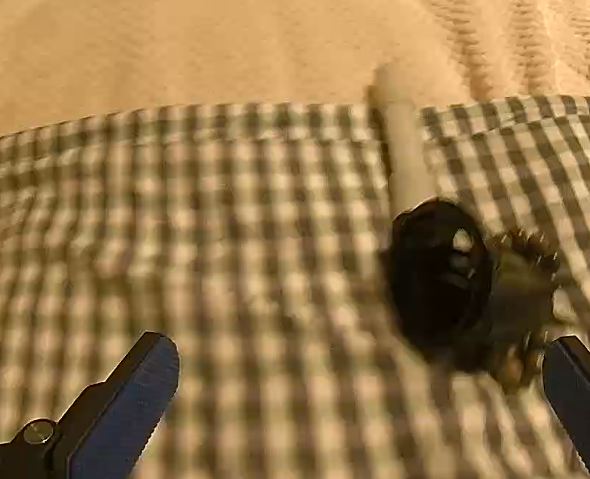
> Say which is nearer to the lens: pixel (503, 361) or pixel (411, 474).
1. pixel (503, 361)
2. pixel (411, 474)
2. pixel (411, 474)
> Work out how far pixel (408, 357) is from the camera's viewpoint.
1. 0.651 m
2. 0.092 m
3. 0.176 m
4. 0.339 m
3. 0.176 m
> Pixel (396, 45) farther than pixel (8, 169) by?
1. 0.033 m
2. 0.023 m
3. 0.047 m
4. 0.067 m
3. 0.047 m
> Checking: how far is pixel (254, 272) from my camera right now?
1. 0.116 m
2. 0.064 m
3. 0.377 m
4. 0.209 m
4. 0.209 m
